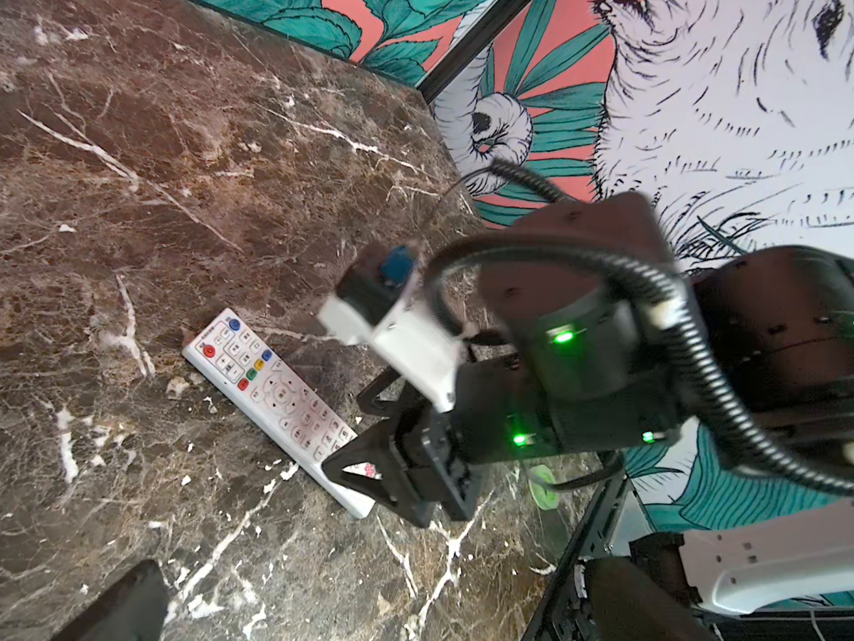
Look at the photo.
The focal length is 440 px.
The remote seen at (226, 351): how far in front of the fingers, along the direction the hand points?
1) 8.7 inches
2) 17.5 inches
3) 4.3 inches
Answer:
1
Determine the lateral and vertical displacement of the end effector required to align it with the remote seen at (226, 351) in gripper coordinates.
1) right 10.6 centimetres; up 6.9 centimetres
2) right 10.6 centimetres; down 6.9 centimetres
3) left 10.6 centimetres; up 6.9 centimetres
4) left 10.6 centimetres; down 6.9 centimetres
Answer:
4
